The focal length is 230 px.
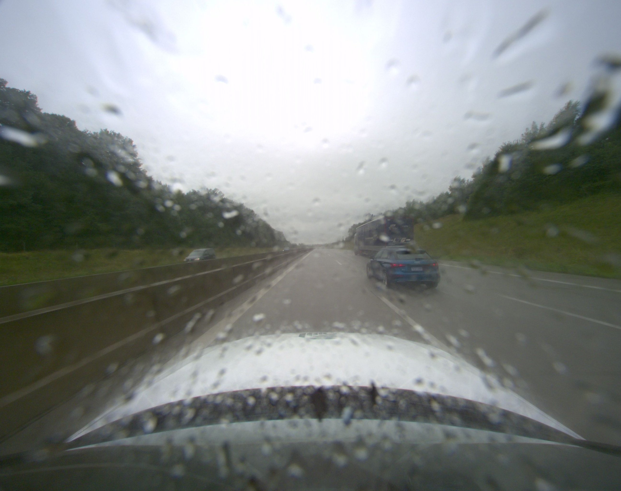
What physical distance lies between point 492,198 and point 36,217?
62411mm

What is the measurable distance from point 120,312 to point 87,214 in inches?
2004

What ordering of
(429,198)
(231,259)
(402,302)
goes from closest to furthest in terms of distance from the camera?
1. (402,302)
2. (231,259)
3. (429,198)

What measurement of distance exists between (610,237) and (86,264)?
148 ft

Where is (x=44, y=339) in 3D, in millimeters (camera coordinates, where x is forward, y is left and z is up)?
(2278, 2649, -917)

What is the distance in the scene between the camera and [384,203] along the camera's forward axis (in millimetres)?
19314

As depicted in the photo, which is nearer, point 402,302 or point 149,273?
point 402,302

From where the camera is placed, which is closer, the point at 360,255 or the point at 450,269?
the point at 450,269

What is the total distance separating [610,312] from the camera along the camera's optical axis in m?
4.86

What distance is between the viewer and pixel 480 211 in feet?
112

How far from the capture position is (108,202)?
140ft

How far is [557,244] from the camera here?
16.2 meters

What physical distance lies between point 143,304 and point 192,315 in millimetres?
1295

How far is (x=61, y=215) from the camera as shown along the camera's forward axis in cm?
3447

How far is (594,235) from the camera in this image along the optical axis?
15.1 metres

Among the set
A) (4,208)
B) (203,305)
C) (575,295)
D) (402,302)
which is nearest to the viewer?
(203,305)

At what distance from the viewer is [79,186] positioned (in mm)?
39538

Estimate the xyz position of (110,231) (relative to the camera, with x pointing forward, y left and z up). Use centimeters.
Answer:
(4235, 3723, 229)

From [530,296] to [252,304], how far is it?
24.6 feet

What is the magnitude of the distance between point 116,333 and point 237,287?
4290 millimetres

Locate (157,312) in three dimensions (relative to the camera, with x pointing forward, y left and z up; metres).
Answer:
(3.83, 2.60, -1.12)

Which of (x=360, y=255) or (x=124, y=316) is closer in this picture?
(x=124, y=316)

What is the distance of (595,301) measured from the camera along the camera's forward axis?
581 centimetres
